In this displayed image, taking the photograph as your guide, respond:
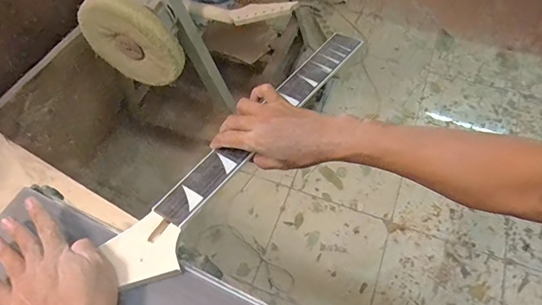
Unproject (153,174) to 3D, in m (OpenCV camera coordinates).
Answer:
(-0.484, 0.091, 1.613)

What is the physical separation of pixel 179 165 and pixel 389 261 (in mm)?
908

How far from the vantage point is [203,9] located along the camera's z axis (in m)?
1.134

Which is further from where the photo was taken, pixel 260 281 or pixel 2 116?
pixel 260 281

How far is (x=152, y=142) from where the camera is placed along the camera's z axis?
5.344 feet

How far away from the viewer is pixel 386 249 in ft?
4.605

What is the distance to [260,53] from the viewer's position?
168.2 cm

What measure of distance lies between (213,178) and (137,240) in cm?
11.5

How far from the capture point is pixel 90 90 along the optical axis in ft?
4.974

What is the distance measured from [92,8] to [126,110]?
2.485 feet

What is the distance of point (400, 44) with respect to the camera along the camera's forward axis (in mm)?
1849

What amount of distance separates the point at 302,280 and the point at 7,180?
37.27 inches

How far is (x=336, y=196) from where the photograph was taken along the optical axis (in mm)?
1514

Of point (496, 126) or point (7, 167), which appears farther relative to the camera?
point (496, 126)

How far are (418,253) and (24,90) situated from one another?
1.353 m

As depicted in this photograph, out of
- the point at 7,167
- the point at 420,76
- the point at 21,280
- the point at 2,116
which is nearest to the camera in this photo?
the point at 21,280

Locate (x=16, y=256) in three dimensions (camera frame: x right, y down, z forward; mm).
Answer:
(-277, 113, 426)

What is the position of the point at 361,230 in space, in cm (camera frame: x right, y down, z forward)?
(33.2, 28.6, 144.9)

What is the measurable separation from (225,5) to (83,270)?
3.238 feet

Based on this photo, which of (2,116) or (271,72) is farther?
(271,72)

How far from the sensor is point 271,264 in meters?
1.390

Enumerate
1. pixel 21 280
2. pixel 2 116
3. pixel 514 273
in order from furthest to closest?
pixel 514 273
pixel 2 116
pixel 21 280

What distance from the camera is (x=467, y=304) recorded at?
4.246ft
